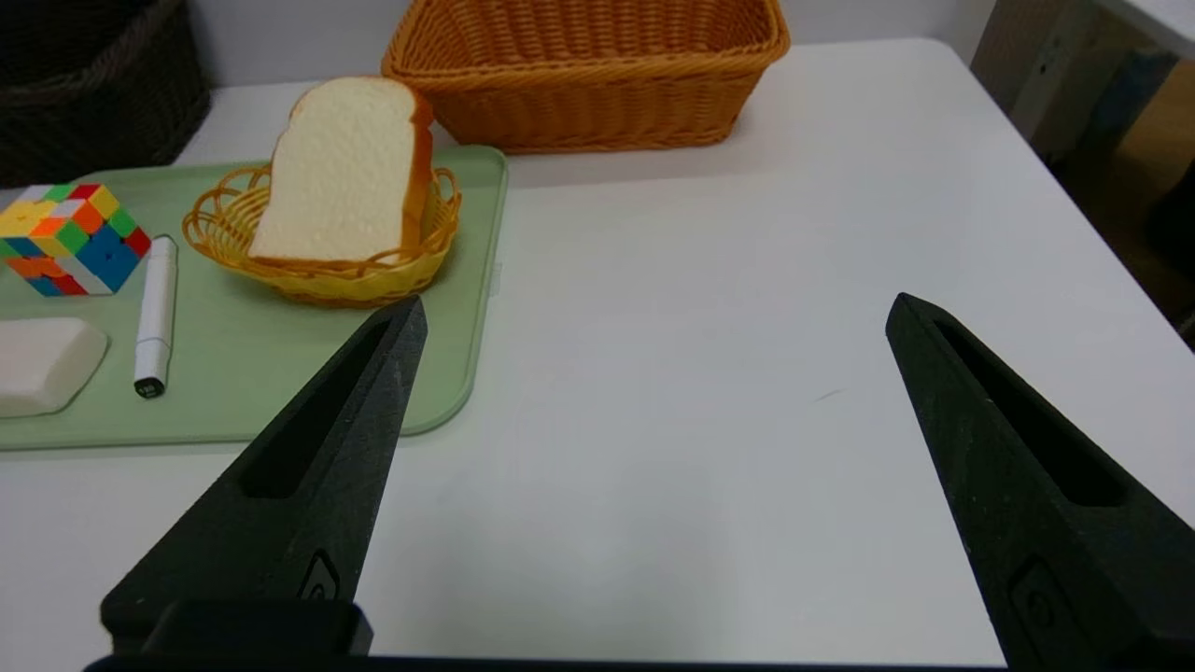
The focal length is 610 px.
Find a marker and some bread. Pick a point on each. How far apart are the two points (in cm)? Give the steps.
Marker: at (155, 329), depth ~ 38.1 cm
Bread: at (350, 175), depth ~ 38.4 cm
Gap in the image plane ~ 15.7 cm
Depth gap = 38.4 - 38.1 = 0.3 cm
Total distance = sqrt(gap in the image plane**2 + depth gap**2) = sqrt(15.7**2 + 0.3**2) = 15.7 cm
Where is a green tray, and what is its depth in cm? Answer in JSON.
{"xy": [255, 342], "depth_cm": 38.5}
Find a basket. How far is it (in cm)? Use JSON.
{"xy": [549, 76], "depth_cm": 40.7}
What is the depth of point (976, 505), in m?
0.088
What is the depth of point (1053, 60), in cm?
79.5
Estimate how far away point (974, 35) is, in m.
0.578
